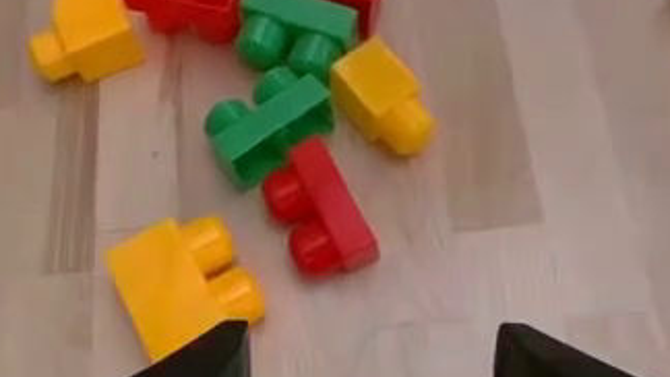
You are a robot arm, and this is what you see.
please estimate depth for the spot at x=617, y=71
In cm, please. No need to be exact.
Roughly 39 centimetres.
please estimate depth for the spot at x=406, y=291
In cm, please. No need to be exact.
Roughly 34 centimetres.
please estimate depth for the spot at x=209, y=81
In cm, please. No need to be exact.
Roughly 38 centimetres.
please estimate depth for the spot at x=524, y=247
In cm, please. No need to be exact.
Roughly 34 centimetres.
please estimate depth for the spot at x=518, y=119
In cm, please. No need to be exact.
Roughly 37 centimetres.
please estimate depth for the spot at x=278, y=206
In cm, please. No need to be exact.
Roughly 33 centimetres.
